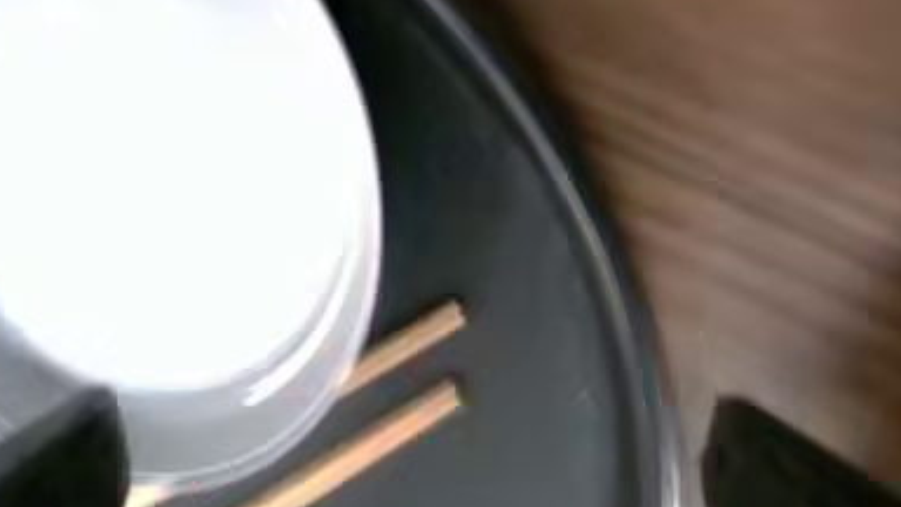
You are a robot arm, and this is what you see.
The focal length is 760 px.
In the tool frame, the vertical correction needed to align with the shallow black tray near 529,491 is 10.1 cm down.
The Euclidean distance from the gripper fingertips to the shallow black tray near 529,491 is 13.2 cm.
